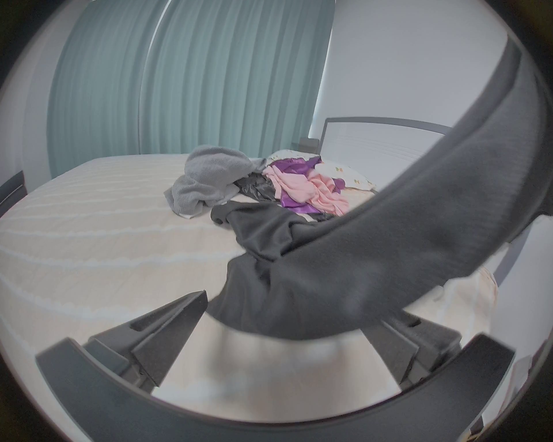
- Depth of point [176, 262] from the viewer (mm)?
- 170 mm
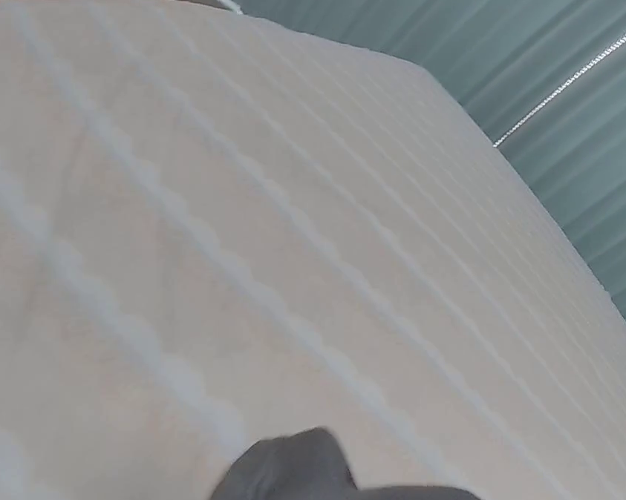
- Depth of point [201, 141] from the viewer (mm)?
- 295 mm
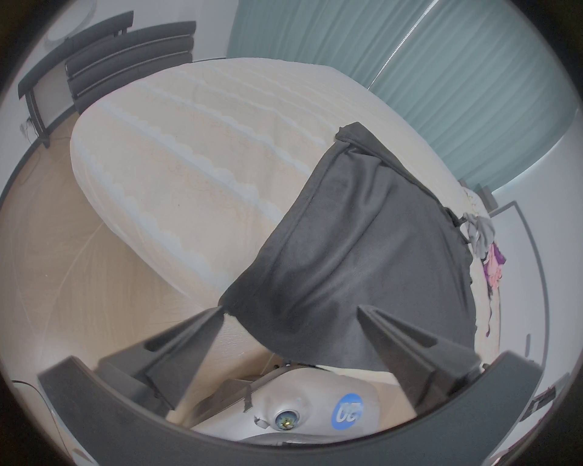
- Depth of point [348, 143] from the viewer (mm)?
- 224 mm
